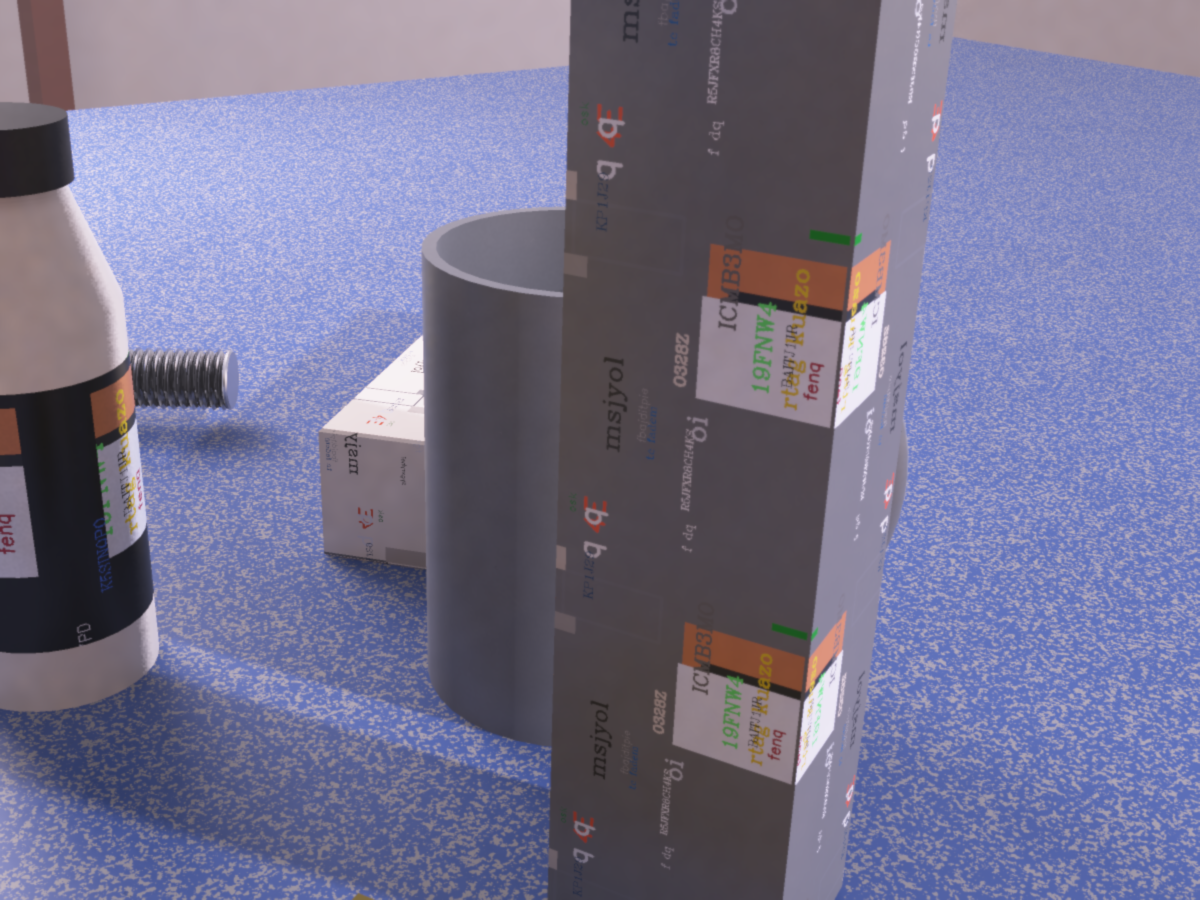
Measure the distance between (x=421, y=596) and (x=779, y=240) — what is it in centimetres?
20.0

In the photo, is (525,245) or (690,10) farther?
(525,245)

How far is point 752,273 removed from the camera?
0.647 feet

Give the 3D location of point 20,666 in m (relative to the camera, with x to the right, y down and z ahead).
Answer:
(-0.126, 0.047, 0.311)

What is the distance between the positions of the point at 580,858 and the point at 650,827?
0.058 ft

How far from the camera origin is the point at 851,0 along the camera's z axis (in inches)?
7.01

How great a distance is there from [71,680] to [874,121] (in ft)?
0.724

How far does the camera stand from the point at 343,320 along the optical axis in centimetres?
56.5

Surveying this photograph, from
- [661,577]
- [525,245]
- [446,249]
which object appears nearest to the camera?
[661,577]

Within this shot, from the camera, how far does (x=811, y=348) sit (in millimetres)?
197

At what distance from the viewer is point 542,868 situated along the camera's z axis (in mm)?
275

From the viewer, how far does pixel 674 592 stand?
22.2 cm

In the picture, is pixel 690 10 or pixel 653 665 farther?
pixel 653 665

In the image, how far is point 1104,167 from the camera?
2.879 feet

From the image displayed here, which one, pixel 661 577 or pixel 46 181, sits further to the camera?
pixel 46 181

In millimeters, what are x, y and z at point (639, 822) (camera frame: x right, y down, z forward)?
(7, 63, 242)

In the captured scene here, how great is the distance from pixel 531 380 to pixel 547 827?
89 mm

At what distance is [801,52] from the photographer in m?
0.183

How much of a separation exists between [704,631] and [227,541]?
207 mm

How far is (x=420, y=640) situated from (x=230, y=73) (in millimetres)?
2406

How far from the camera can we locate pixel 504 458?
0.287 meters

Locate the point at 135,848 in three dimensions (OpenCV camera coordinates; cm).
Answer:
(-8.9, 7.7, 27.6)

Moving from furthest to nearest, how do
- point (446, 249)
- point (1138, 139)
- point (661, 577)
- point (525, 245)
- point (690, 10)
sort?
point (1138, 139) → point (525, 245) → point (446, 249) → point (661, 577) → point (690, 10)
